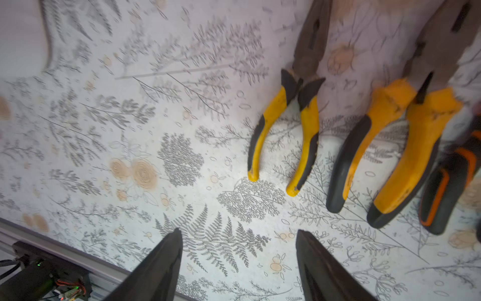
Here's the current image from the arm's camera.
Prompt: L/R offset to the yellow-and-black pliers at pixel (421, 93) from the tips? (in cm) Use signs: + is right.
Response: 12.6

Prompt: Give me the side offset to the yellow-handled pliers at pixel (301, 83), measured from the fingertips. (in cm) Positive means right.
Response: 5.0

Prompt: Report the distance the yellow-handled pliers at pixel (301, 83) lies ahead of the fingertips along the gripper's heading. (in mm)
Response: 79

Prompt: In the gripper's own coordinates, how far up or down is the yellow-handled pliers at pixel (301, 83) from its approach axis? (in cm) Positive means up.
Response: 7.1

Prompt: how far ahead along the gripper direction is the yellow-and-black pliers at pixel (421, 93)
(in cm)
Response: 5.7

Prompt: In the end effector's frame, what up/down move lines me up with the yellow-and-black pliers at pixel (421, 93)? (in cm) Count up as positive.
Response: 6.7

